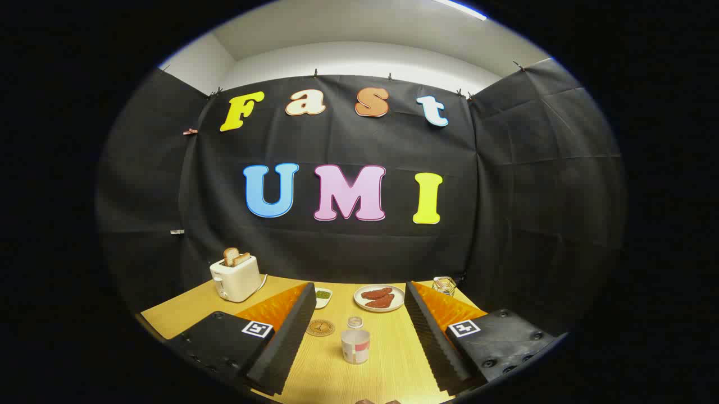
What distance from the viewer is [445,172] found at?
909 mm

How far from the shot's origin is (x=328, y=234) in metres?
0.86

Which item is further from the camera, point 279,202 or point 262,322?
point 279,202

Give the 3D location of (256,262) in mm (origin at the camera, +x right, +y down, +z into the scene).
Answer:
(-444, 252, 635)

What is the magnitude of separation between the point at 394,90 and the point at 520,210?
3.406ft

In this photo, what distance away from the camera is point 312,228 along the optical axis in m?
0.85

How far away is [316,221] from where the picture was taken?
853 mm

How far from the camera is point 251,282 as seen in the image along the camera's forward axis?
57.3 centimetres

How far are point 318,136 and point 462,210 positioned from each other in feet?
2.92

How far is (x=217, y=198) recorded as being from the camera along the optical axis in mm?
800

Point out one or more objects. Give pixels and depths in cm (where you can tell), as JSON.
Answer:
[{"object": "white plate", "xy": [379, 297], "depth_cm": 58.6}, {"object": "white toaster", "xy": [236, 278], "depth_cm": 48.5}, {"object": "white cup", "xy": [355, 346], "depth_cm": 26.4}, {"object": "bottle", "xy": [354, 322], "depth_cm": 28.1}, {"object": "small wire rack", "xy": [444, 285]}, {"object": "wooden table", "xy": [393, 365]}]

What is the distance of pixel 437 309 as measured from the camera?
91 mm

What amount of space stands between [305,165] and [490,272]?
45.52 inches

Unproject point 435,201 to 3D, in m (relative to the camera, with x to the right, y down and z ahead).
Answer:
(0.365, -0.046, 0.902)

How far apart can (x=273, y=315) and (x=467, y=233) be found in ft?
3.48

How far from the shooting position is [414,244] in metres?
0.89

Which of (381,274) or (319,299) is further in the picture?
(381,274)

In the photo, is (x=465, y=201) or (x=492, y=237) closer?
(x=492, y=237)
